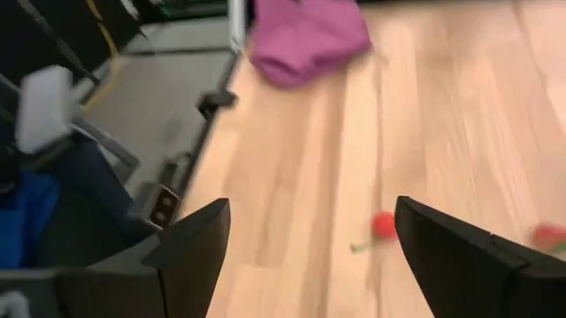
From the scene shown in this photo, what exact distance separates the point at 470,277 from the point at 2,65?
2.394m

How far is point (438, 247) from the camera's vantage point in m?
0.080

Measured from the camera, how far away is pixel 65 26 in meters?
1.867

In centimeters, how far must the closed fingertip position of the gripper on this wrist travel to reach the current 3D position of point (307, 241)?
19.9

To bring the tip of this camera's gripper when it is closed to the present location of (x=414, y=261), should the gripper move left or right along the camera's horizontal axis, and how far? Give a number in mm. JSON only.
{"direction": "right", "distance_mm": 32}

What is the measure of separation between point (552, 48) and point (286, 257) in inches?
17.20

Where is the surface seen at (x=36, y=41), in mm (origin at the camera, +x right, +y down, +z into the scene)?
(-1537, -748, 1764)

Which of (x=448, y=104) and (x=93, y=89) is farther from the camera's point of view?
(x=93, y=89)

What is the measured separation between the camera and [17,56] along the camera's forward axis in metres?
1.706

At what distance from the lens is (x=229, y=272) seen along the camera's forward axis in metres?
0.295

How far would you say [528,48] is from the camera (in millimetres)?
383

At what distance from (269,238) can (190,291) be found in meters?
0.241

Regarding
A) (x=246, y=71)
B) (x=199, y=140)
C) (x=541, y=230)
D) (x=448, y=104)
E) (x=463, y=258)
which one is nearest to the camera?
(x=463, y=258)

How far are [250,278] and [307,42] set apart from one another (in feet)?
1.098

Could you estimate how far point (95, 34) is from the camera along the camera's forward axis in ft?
6.688

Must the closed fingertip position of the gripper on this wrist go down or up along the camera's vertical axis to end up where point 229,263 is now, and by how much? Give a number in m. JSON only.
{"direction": "down", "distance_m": 0.089}

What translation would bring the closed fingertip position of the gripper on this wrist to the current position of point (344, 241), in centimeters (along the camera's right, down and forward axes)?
(5.1, 6.3, 18.1)

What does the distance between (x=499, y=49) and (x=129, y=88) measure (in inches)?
80.91

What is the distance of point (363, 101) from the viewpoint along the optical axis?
1.275 feet

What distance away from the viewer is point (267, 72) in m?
0.430

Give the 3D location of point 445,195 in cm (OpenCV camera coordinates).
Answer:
(16.8, 3.6, 29.6)

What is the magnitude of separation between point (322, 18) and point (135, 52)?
2.208 metres

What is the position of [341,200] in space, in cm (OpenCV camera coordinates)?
(6.4, 4.3, 31.6)

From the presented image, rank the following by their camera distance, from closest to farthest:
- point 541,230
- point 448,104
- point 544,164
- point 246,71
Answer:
point 541,230 → point 544,164 → point 448,104 → point 246,71

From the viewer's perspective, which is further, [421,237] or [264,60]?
[264,60]

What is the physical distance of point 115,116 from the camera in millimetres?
1774
